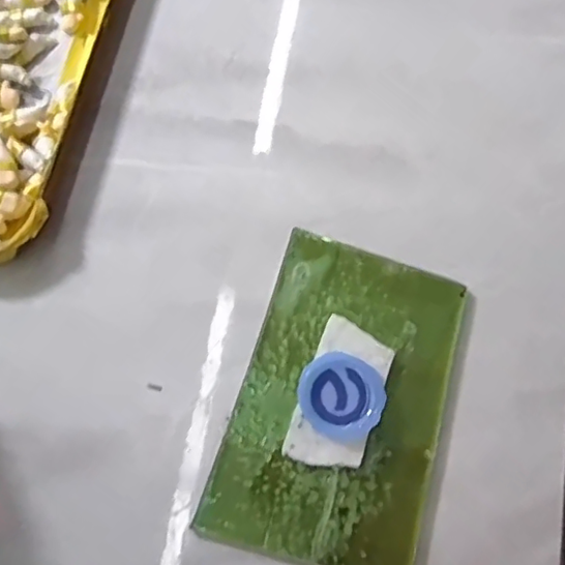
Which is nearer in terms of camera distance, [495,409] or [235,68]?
[495,409]

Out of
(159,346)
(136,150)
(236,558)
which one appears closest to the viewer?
(236,558)

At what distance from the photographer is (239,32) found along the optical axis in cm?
24.5

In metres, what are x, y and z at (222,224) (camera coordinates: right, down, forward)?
(-0.021, -0.021, 0.219)

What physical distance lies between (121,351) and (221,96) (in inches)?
4.08

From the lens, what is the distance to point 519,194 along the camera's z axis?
0.223 metres

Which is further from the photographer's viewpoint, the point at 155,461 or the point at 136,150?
the point at 136,150

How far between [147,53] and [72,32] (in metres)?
0.029

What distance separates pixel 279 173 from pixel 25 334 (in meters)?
0.106

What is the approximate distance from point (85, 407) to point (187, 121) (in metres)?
0.111

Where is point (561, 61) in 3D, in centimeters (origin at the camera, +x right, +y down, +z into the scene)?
(11.0, -8.7, 24.2)

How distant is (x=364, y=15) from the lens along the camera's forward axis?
24.7cm

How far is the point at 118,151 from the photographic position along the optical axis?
0.231 metres

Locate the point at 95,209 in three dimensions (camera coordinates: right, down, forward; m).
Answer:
(-0.067, -0.026, 0.222)

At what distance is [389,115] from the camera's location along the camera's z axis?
237 mm

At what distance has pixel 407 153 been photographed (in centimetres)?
23.2

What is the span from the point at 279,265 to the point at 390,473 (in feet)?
0.261

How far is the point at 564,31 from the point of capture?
244mm

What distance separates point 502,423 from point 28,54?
21.9 centimetres

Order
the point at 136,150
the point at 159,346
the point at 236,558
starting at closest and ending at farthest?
the point at 236,558 < the point at 159,346 < the point at 136,150

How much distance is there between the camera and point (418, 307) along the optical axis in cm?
20.8

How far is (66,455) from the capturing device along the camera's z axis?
197 mm

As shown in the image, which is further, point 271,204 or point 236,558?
point 271,204
